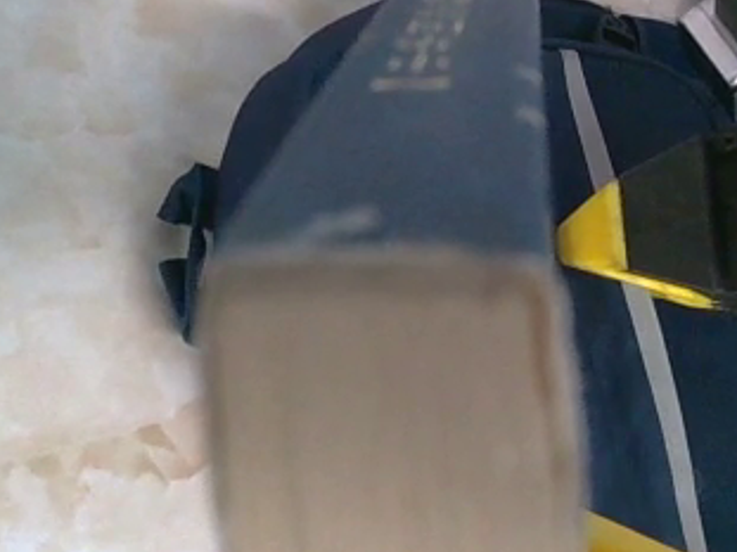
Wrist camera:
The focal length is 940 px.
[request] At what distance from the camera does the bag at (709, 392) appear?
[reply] The bag at (709, 392) is at a depth of 0.370 meters.
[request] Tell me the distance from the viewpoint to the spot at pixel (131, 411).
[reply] Measured from the camera, the spot at pixel (131, 411) is 0.327 meters away.
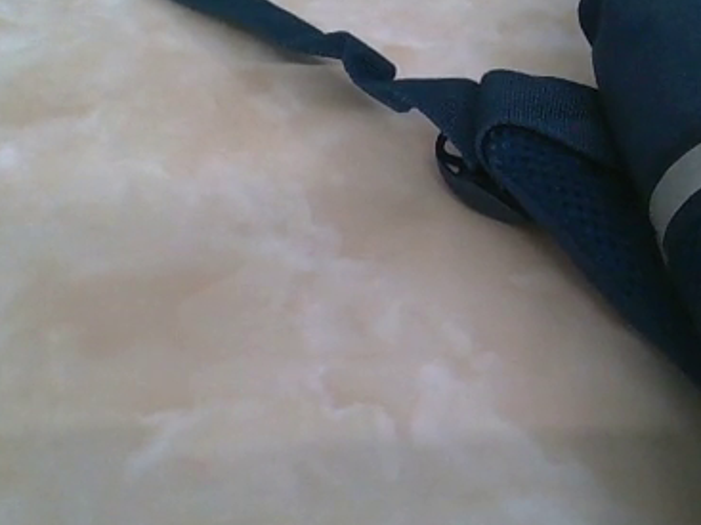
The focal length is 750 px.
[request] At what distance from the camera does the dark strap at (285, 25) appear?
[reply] The dark strap at (285, 25) is at a depth of 0.254 meters.
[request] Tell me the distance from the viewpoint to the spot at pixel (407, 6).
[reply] Measured from the camera, the spot at pixel (407, 6) is 0.271 meters away.
